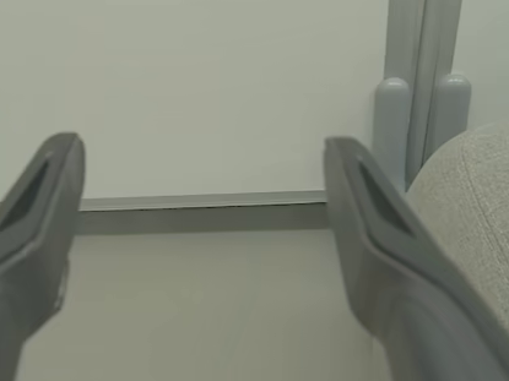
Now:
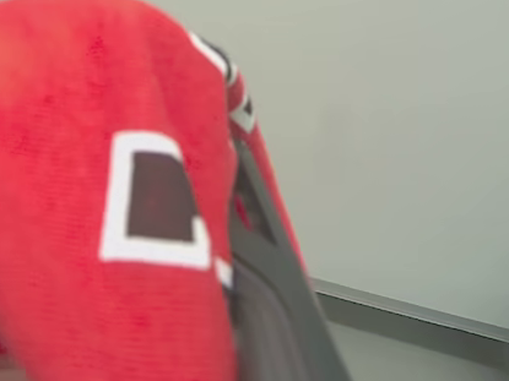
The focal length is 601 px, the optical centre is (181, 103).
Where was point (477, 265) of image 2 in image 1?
[318, 138]
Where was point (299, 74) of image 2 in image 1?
[115, 6]
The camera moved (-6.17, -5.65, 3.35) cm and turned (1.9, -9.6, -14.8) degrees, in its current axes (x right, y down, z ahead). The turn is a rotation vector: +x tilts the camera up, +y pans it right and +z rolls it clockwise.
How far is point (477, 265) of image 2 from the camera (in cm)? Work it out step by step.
Same point in image 1: (318, 138)
Lens distortion: small
With the camera's turn undone = (318, 138) rotated by (-1.9, 9.6, 14.8) degrees = (411, 210)
Disparity in x = 411 - 477 = -66 px
Pixels from centre = 411 - 181 = 230 px
Depth = (focal length × move right - pixels from centre × move ahead) / disparity = (601 × (-6.17) - 230 × 3.35) / (-66) = (-3708.17 - 770.5) / (-66) = -4478.67 / (-66) = 67.9 cm
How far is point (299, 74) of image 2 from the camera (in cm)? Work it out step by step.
Same point in image 1: (115, 6)
Lens distortion: small
With the camera's turn undone = (115, 6) rotated by (-1.9, 9.6, 14.8) degrees = (239, 26)
Disparity in x = 239 - 299 = -60 px
Pixels from centre = 239 - 181 = 58 px
Depth = (focal length × move right - pixels from centre × move ahead) / disparity = (601 × (-6.17) - 58 × 3.35) / (-60) = (-3708.17 - 194.3) / (-60) = -3902.47 / (-60) = 65.0 cm
